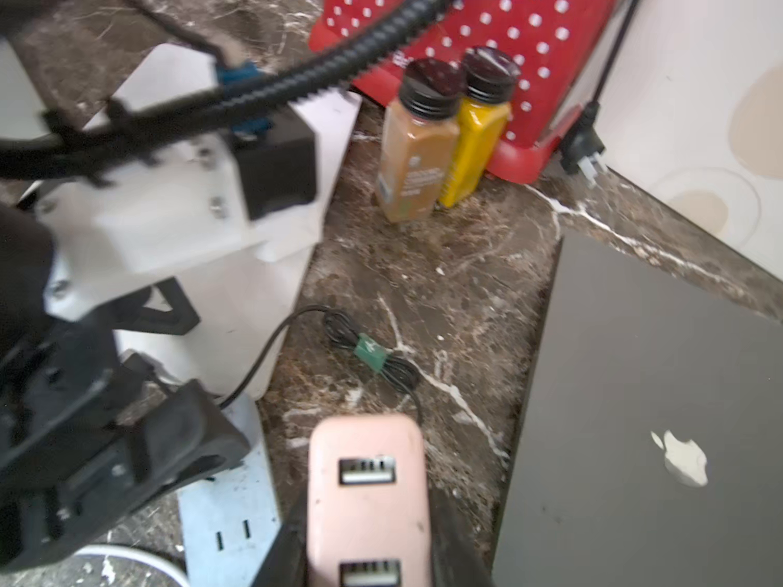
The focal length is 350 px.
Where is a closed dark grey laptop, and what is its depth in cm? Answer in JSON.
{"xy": [658, 432], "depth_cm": 23.6}
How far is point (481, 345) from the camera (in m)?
0.264
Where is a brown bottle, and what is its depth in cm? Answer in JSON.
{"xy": [414, 141], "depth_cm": 23.5}
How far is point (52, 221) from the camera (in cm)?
11.2
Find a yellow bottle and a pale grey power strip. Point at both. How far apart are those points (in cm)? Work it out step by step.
Yellow bottle: at (474, 136), depth: about 25.7 cm
Pale grey power strip: at (226, 519), depth: about 17.1 cm
Gap across the image: about 26.0 cm
Depth gap = 25.7 - 17.1 = 8.6 cm
Distance = sqrt(gap across the image^2 + depth gap^2) = sqrt(26.0^2 + 8.6^2) = 27.4 cm
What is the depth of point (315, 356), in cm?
24.3
